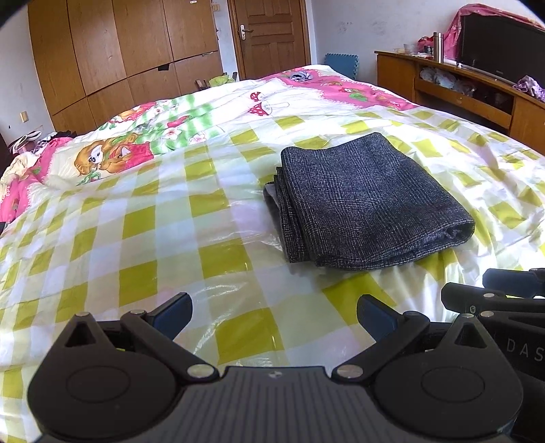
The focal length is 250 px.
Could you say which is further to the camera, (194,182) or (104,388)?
(194,182)

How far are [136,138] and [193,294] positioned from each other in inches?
24.24

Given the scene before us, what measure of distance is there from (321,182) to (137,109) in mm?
1040

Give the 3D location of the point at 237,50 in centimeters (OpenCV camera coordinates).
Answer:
(-39.1, -202.3, 221.7)

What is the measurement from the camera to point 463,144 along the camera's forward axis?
1.457 ft

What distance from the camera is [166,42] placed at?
152.0 centimetres

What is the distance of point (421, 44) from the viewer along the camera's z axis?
111.7 cm

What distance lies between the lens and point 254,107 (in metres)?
0.69

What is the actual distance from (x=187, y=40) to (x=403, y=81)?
68.00 inches

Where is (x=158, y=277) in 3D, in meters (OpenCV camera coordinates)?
(-0.132, 0.049, 0.268)

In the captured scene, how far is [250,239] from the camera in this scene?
0.30m

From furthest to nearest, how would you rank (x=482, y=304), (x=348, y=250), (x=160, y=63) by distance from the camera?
(x=160, y=63)
(x=348, y=250)
(x=482, y=304)

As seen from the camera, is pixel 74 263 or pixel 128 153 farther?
pixel 128 153

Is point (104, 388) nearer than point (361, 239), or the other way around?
point (104, 388)

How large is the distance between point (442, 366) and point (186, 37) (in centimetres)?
240.9

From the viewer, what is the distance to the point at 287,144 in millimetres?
491

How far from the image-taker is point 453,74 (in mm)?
847

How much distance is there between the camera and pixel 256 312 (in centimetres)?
22.5

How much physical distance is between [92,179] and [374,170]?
0.69m

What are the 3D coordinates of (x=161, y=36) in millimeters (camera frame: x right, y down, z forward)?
(-935, -1654, 1463)

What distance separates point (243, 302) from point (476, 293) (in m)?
0.20

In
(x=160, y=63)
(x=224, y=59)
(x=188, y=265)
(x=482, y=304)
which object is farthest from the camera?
(x=224, y=59)

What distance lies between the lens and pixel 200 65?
178.7 cm
